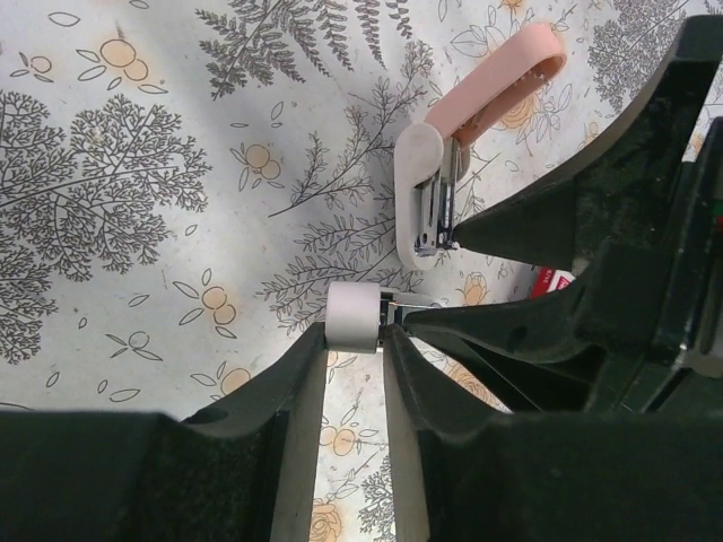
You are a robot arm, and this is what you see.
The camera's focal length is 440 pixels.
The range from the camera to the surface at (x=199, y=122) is 171 mm.
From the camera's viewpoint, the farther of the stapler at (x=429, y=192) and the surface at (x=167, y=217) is the stapler at (x=429, y=192).
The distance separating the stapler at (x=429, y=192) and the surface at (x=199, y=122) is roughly 101 mm.
